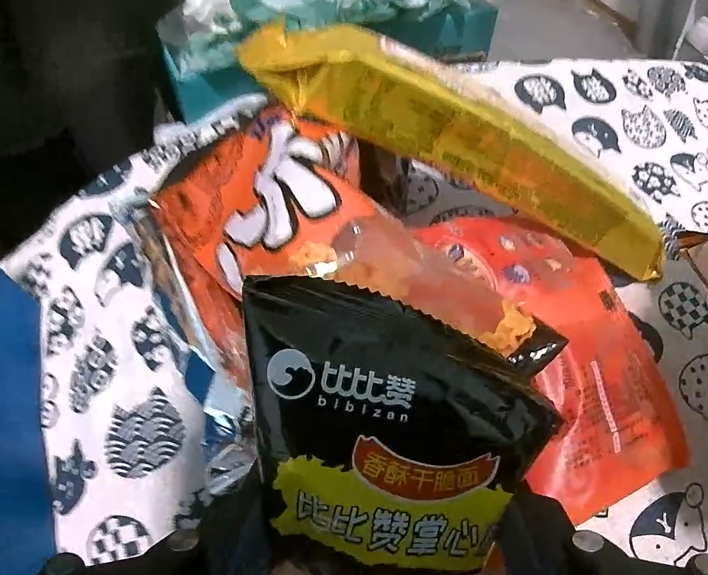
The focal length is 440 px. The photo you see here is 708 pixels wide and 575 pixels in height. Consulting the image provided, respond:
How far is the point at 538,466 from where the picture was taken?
137 mm

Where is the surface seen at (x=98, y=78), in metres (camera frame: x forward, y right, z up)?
(0.288, -0.213, 0.181)

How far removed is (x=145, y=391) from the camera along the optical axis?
168mm

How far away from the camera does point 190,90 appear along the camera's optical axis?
336 mm

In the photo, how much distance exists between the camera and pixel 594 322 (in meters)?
0.16

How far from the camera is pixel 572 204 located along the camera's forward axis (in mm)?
173

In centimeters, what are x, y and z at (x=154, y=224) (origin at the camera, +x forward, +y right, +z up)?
(18.2, -9.1, 3.1)

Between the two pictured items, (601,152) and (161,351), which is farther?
(601,152)

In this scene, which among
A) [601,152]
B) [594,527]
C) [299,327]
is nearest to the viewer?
[299,327]

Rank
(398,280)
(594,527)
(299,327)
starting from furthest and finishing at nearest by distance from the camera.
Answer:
(594,527), (398,280), (299,327)

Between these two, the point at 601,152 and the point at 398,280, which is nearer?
the point at 398,280

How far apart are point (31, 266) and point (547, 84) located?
0.37 m

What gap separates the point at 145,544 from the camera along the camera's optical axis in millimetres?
134

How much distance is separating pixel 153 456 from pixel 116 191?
0.542ft

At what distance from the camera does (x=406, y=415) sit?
0.295 ft

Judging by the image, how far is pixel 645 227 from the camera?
0.588 feet

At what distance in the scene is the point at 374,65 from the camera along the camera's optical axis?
133 millimetres

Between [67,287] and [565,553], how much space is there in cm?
25.6

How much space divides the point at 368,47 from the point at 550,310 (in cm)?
12.0

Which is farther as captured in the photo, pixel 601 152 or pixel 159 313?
pixel 601 152

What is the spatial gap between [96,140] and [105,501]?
31.1 centimetres

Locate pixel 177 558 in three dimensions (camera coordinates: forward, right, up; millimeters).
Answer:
(66, -35, -50)

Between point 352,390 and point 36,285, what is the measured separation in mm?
234
